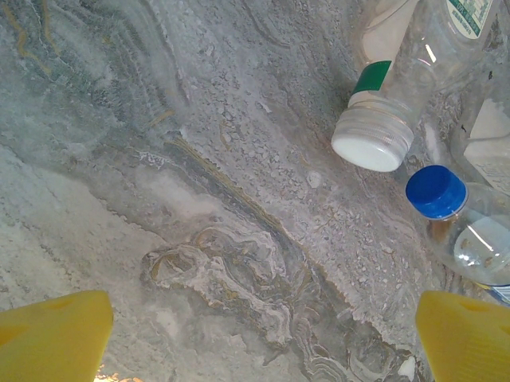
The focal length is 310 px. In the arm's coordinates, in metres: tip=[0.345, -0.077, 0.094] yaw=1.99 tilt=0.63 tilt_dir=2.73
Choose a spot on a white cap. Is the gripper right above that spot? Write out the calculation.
White cap: pixel (372, 138)
Where the gripper would land: (192, 253)
Gap right in the picture ≈ 0.080 m
Gap up in the picture ≈ 0.059 m
Picture right, in the arm's axes = (cos(yaw), sin(yaw)) = (cos(1.99), sin(1.99)) = (-0.407, 0.913)
Picture up, in the arm's axes = (-sin(yaw), cos(yaw)) = (-0.913, -0.407)
Move = gap right × picture right + gap up × picture up = 0.080 × (-0.407, 0.913) + 0.059 × (-0.913, -0.407) = (-0.086, 0.049) m
Target = tip + move = (0.345, -0.077) + (-0.086, 0.049) = (0.259, -0.028) m
Length of the move = √((-0.086)² + 0.049²) = 0.099 m
Lined up (within 0.02 m)? 0.099 ≥ 0.02, so no
